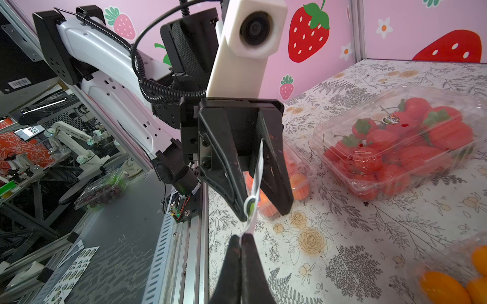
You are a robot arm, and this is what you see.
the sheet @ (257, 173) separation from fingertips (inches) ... 2.0
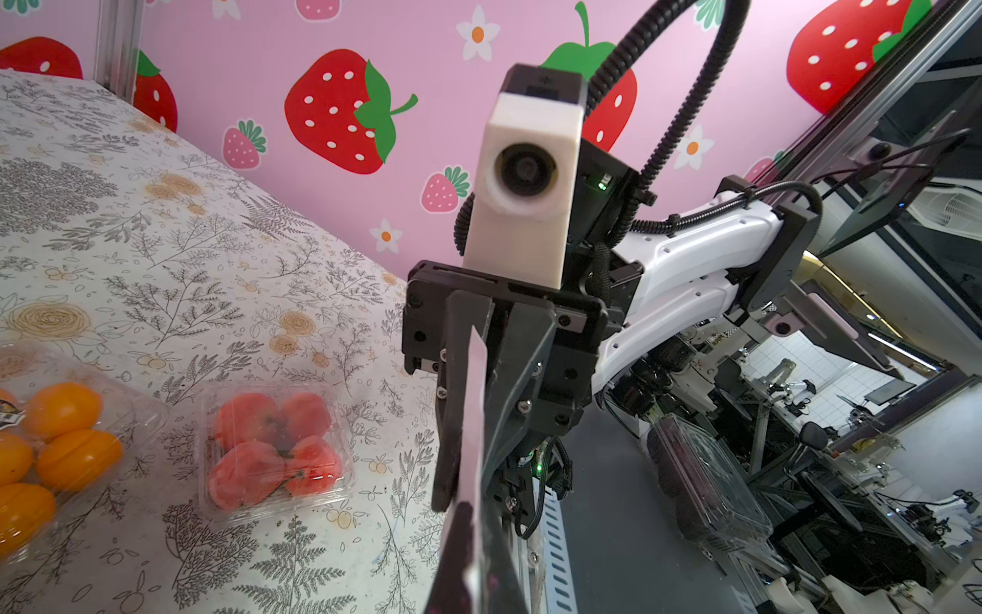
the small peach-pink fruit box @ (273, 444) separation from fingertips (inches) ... 8.4
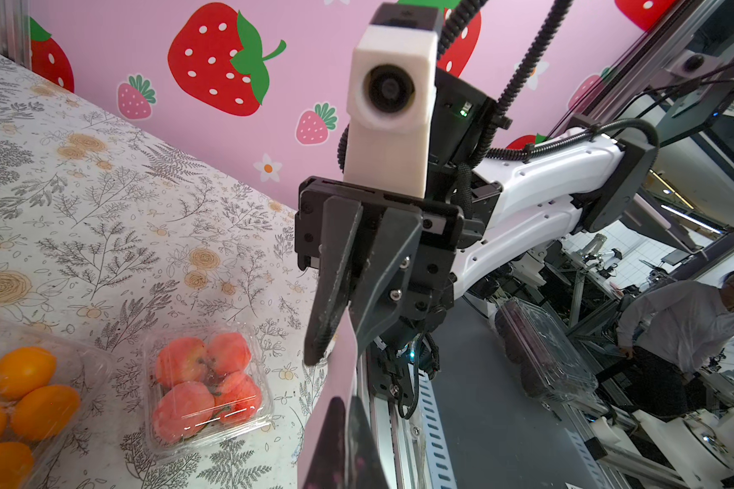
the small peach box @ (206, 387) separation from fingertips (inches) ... 7.7
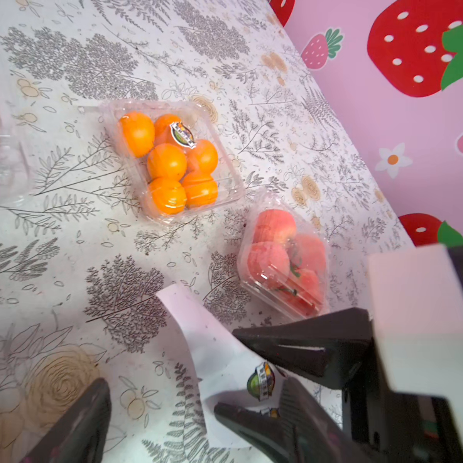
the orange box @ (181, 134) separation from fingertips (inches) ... 7.0
